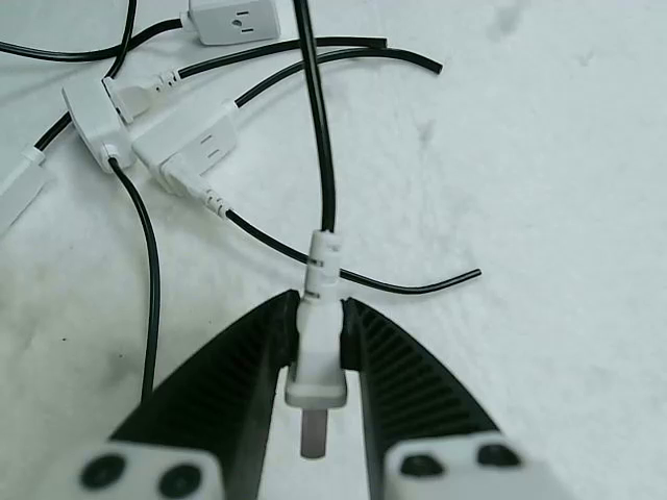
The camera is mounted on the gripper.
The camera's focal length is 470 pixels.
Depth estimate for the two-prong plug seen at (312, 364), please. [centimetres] 12
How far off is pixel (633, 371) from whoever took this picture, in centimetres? 20
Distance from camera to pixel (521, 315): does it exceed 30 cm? nope
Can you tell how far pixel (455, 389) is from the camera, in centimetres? 10
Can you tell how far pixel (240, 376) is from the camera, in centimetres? 10
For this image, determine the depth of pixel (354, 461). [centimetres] 19
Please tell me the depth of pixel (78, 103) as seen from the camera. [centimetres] 24
